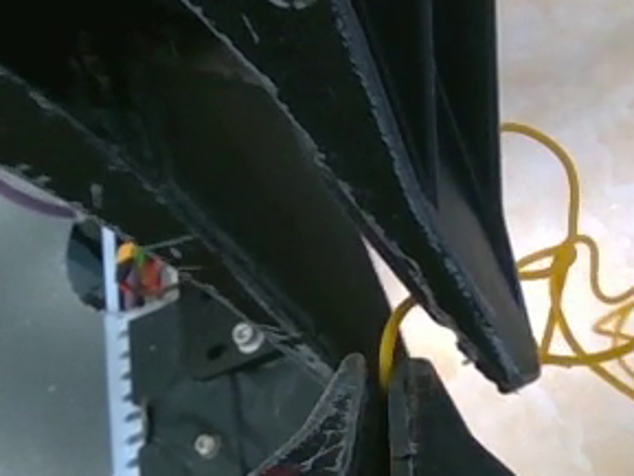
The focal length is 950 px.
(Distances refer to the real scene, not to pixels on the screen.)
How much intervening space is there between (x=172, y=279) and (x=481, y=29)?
331 mm

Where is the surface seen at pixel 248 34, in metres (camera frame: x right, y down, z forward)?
(-0.008, -0.024, 0.113)

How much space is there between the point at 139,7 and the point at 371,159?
45 mm

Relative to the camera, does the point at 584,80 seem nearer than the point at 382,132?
No

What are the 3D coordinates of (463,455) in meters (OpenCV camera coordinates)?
(0.016, 0.023, 0.099)

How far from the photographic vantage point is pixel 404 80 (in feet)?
0.45

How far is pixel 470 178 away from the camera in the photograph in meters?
0.15

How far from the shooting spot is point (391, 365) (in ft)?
0.45

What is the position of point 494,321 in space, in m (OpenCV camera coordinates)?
(0.027, 0.012, 0.140)

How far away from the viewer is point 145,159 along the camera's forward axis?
133 millimetres

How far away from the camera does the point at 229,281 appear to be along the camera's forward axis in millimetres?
144

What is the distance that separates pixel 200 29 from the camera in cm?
15.1

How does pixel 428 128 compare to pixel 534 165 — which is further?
pixel 534 165

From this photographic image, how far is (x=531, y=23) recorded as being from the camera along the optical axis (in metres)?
0.44

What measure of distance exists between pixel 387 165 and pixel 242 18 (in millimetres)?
27

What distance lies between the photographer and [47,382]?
1.588 ft

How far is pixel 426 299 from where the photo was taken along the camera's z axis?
5.52 inches

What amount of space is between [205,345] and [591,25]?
227mm

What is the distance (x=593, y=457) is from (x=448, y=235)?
0.24 meters

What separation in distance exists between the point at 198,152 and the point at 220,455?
0.29 m
